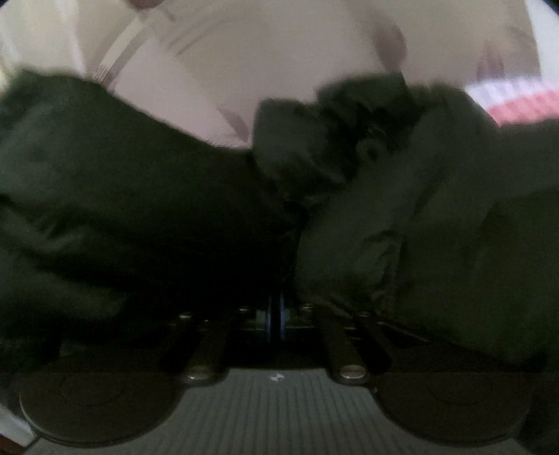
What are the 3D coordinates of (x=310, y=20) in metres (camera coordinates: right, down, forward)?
(0.035, -0.248, 0.222)

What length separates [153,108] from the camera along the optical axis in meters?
0.41

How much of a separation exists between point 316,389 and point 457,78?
333 mm

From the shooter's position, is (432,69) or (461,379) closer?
(461,379)

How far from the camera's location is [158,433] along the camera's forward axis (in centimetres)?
3.6

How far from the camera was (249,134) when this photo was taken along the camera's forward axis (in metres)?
0.37

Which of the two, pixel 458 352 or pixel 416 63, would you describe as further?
pixel 416 63

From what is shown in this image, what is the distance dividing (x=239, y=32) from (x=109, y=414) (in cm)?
35.5

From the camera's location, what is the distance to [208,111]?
0.38m

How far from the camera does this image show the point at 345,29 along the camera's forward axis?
0.729 feet

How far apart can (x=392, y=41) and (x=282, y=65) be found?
0.461 ft

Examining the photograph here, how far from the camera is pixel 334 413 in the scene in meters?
0.04

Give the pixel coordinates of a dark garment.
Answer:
[401, 195]

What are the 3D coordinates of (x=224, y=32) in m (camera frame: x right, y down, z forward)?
(-0.069, -0.251, 0.244)

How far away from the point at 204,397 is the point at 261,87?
0.35m

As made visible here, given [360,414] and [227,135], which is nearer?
[360,414]

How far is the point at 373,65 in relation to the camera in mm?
250

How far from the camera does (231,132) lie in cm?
39.5
